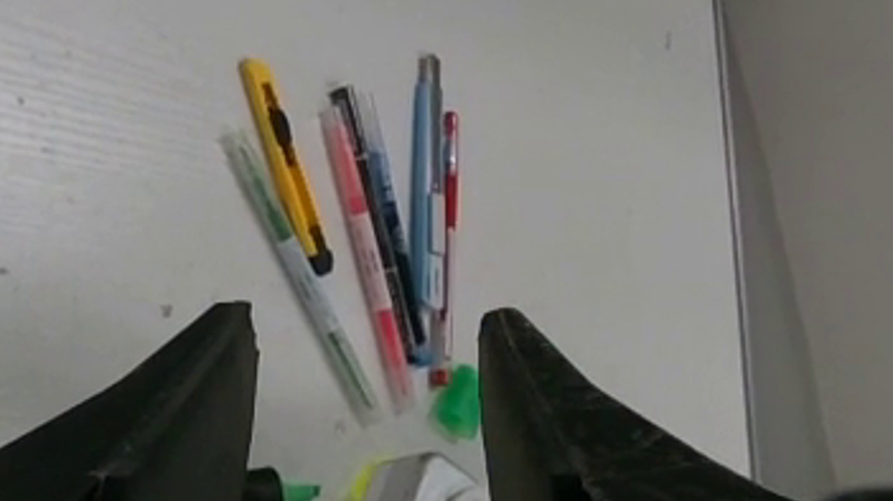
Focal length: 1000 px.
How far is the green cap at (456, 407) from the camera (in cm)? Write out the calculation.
True size: about 3.7 cm
Edges: (456, 367), (456, 438)
Size in the image = 438 - 367 = 71 px
Depth = focal length * true size / size in the image = 1000 * 3.7 / 71 = 52.1 cm
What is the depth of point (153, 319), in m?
0.394
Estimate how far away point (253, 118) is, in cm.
44.9
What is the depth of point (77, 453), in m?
0.090
